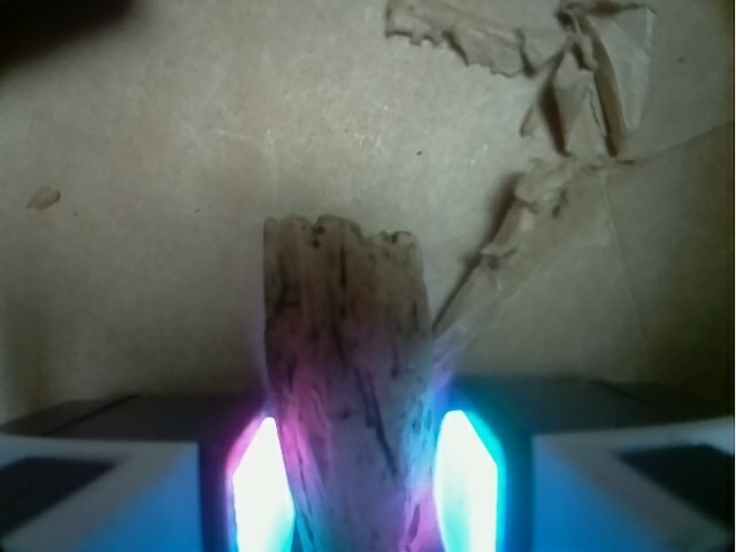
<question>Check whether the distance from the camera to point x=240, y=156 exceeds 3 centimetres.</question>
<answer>Yes</answer>
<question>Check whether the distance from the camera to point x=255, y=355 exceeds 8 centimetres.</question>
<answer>No</answer>
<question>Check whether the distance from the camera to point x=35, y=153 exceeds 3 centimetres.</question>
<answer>Yes</answer>
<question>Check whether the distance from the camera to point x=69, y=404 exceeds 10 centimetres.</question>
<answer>No</answer>
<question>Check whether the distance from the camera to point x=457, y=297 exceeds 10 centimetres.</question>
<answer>No</answer>
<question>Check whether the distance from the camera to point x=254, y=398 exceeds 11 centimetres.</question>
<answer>No</answer>
